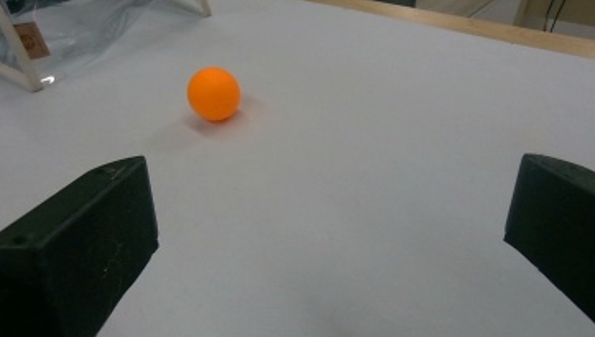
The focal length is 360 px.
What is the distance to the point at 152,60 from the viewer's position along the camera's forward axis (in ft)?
1.263

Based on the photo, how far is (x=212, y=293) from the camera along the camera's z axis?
0.175 m

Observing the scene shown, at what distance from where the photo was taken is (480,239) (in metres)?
0.185

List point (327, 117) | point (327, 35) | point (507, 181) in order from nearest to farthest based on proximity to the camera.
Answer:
point (507, 181)
point (327, 117)
point (327, 35)

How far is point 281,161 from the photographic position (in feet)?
0.803

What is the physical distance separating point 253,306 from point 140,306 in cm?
5.6

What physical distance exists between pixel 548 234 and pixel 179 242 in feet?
0.576

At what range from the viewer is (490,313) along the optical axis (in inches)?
6.11

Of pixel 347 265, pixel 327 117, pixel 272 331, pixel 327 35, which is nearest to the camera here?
pixel 272 331

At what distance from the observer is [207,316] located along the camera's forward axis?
166mm

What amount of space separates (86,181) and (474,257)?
0.173 meters

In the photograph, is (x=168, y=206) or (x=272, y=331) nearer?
(x=272, y=331)

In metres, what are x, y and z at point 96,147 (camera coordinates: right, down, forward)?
(-0.153, -0.016, 0.274)

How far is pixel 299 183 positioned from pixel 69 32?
16.36 inches

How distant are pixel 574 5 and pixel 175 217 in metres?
1.523

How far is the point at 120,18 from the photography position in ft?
1.614

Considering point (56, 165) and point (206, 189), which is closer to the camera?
point (206, 189)

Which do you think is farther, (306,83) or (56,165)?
(306,83)

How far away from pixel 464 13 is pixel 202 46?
86.21 inches

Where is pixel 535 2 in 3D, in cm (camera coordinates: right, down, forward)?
(88.1, -61.6, 130.5)

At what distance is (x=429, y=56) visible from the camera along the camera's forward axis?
0.344 meters

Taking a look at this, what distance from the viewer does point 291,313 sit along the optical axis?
16.4cm

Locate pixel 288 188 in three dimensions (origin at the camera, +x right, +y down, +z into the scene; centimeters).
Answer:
(-0.6, 1.2, 22.5)
